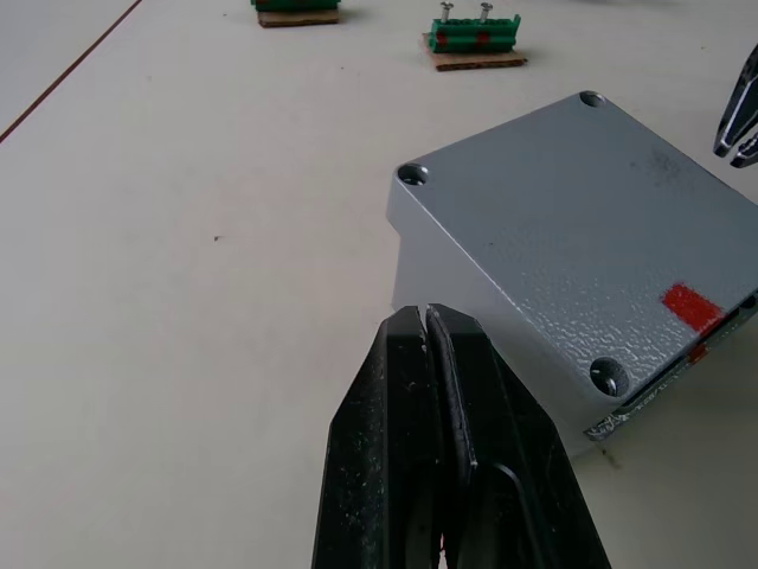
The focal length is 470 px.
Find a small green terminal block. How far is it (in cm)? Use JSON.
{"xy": [454, 36], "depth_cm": 22.7}
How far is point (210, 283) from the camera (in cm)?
15.3
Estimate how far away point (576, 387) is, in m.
0.087
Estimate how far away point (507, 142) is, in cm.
12.0
